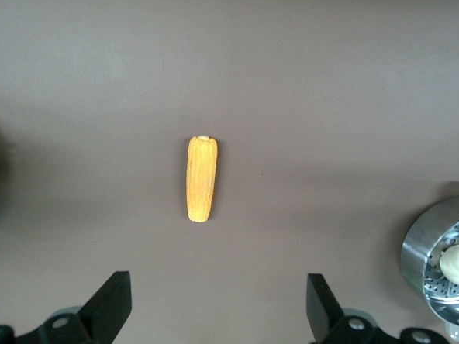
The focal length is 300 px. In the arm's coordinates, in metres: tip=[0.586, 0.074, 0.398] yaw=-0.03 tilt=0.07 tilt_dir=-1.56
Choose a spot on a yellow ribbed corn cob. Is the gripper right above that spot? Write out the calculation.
Yellow ribbed corn cob: pixel (202, 149)
Going straight down, the gripper lands at: (232, 164)
Gap right in the picture: about -0.049 m
Gap up in the picture: about 0.035 m
Picture right, in the arm's axes = (cos(yaw), sin(yaw)) = (cos(-0.03), sin(-0.03)) = (1.000, -0.030)
Picture up, in the arm's axes = (-sin(yaw), cos(yaw)) = (0.030, 1.000)
Move = gap right * picture right + gap up * picture up = -0.049 * (1.000, -0.030) + 0.035 * (0.030, 1.000) = (-0.048, 0.036) m
Goal = tip + move = (0.586, 0.074) + (-0.048, 0.036) = (0.538, 0.110) m
Distance to move = sqrt((-0.048)^2 + 0.036^2) = 0.060 m
Lined up (within 0.02 m)? 0.060 >= 0.02, so no
